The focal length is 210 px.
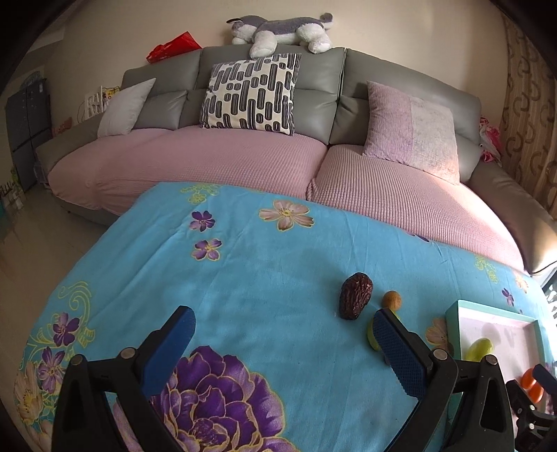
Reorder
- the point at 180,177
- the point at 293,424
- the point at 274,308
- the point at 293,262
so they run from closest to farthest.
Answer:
1. the point at 293,424
2. the point at 274,308
3. the point at 293,262
4. the point at 180,177

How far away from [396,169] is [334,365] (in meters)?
0.61

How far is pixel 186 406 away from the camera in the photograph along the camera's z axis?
13.7cm

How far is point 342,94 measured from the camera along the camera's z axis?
78.2 centimetres

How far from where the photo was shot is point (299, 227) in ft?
1.09

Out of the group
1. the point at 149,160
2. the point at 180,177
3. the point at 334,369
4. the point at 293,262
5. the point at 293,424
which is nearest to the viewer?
the point at 293,424

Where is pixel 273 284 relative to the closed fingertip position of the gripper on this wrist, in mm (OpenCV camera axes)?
(-10, 12, 121)

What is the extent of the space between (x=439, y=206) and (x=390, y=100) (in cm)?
48.1

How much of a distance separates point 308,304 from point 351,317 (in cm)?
5.2

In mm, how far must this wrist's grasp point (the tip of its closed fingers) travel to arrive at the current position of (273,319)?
100

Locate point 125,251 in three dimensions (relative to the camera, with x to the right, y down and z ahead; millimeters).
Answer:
(-230, 9, 252)

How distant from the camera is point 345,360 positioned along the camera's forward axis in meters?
0.19

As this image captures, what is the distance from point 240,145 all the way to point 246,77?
0.37 metres

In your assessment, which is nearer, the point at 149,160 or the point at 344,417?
the point at 344,417

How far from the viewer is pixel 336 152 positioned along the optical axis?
2.364 ft

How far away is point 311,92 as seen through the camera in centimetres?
76.3

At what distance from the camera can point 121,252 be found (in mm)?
250

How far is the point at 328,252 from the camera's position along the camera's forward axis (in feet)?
0.97

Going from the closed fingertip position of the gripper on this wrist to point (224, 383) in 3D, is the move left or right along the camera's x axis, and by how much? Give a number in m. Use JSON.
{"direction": "left", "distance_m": 0.053}

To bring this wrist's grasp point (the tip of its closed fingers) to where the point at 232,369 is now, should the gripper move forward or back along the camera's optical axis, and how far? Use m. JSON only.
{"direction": "forward", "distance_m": 0.043}

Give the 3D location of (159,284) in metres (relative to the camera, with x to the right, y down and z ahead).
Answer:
(-0.151, 0.048, 0.228)

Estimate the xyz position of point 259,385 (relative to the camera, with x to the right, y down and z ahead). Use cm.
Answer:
(-2.1, 12.9, 16.5)

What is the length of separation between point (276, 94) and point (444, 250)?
29.53 inches

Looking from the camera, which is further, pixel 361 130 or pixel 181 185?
pixel 361 130

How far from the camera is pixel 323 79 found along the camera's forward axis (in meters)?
0.75

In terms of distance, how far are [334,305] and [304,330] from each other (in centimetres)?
5.0

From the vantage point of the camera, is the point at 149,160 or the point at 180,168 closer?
the point at 180,168
